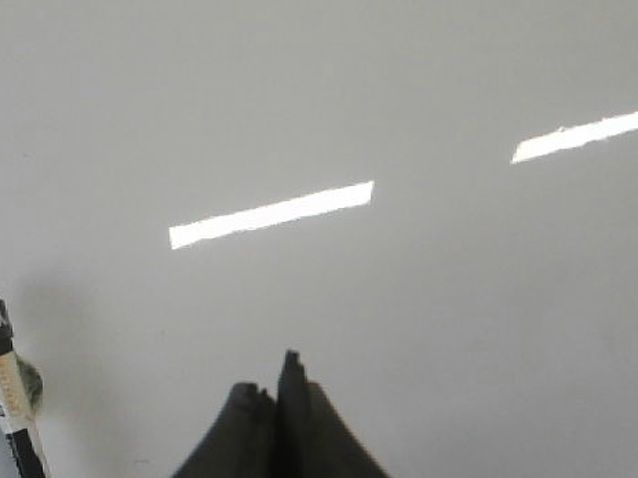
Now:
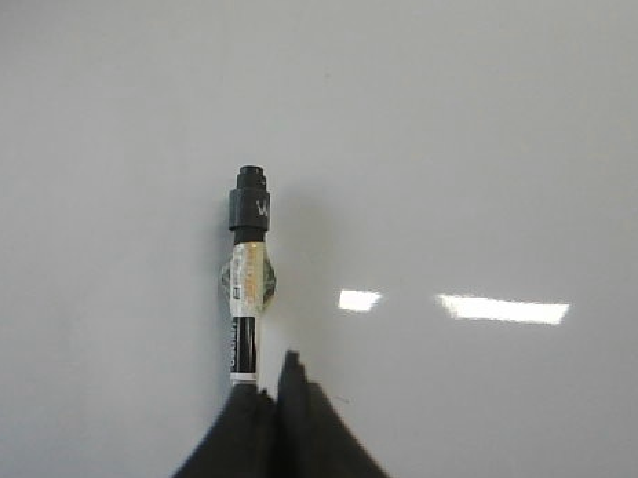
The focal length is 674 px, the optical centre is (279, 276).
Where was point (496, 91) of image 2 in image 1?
[198, 129]
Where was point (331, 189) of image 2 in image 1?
[67, 269]
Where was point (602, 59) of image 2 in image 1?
[284, 74]
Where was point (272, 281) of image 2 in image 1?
[36, 381]
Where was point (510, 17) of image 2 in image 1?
[190, 52]
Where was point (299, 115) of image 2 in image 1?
[10, 204]
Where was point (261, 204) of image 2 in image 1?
out of view
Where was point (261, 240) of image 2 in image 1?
[9, 349]
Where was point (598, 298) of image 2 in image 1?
[336, 295]
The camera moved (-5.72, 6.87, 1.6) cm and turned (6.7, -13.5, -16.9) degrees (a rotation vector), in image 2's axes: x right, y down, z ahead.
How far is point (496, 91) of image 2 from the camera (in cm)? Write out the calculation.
In image 1: (198, 129)
Lens distortion: small
Corrected for the turn = (198, 129) rotated by (-6.7, 13.5, 16.9) degrees = (390, 215)
Disparity in y = 215 - 91 = 124 px
Pixels from centre = 215 - 276 = -61 px
Depth = (focal length × move down - pixels from centre × move ahead) / disparity = (674 × 6.87 - (-61) × 1.6) / 124 = (4630.38 - (-97.6)) / 124 = 4727.98 / 124 = 38.1 cm
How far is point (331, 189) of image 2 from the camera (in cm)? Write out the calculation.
In image 1: (67, 269)
Lens distortion: small
Corrected for the turn = (67, 269) rotated by (-6.7, 13.5, 16.9) degrees = (229, 310)
Disparity in y = 310 - 189 = 121 px
Pixels from centre = 310 - 276 = 34 px
Depth = (focal length × move down - pixels from centre × move ahead) / disparity = (674 × 6.87 - 34 × 1.6) / 121 = (4630.38 - 54.4) / 121 = 4575.98 / 121 = 37.8 cm
